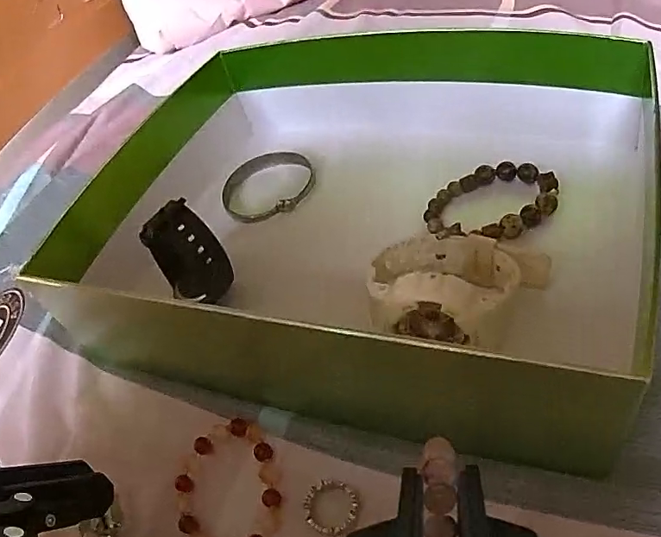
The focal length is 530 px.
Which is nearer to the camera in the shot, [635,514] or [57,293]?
[635,514]

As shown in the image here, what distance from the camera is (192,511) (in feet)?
0.68

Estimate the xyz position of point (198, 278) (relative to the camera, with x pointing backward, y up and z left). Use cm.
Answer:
(-25.0, -0.3, 6.4)

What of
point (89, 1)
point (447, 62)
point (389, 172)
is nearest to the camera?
point (447, 62)

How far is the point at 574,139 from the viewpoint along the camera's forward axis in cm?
28.6

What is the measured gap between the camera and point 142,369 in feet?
0.87

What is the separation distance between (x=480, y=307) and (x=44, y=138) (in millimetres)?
622

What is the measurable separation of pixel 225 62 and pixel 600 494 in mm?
347

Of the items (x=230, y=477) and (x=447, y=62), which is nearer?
(x=230, y=477)

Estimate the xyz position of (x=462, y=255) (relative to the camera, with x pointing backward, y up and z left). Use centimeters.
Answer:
(-23.0, 0.6, -5.8)

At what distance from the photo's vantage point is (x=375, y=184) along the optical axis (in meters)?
0.31

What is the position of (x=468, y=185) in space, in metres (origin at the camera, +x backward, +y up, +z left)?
(-0.284, 0.047, -0.074)

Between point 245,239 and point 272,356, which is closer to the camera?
point 272,356

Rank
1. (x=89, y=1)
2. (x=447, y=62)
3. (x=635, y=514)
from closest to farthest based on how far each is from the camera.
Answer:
(x=635, y=514), (x=447, y=62), (x=89, y=1)

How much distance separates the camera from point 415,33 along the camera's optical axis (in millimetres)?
286

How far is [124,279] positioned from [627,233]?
0.28 meters

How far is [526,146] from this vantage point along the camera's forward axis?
0.981 ft

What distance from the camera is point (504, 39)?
26.4cm

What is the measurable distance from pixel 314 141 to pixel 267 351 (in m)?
0.22

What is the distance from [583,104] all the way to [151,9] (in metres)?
0.56

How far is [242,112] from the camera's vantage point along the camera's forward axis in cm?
38.2

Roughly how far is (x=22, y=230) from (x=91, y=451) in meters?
0.29

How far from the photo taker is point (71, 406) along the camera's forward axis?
0.900 ft
